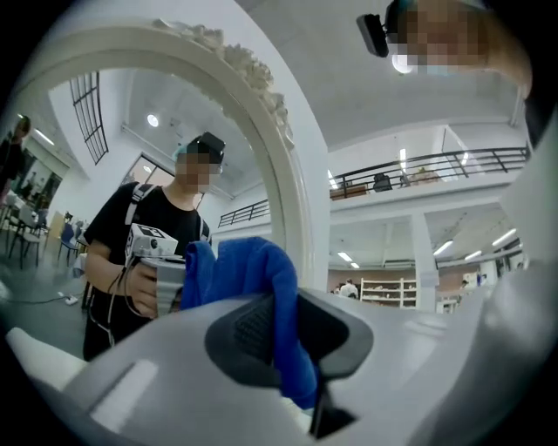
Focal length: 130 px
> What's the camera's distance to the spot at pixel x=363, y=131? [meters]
Around 2.87 m
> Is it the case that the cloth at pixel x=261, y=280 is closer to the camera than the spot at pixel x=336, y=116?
Yes
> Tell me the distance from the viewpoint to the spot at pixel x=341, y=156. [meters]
Around 3.61 m
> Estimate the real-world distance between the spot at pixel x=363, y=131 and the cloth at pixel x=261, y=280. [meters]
Around 4.40 m
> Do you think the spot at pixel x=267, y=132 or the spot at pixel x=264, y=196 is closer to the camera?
The spot at pixel x=267, y=132
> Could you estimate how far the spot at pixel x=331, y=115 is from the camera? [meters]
Around 2.70 m
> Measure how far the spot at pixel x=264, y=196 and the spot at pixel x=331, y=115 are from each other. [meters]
Around 3.31 m
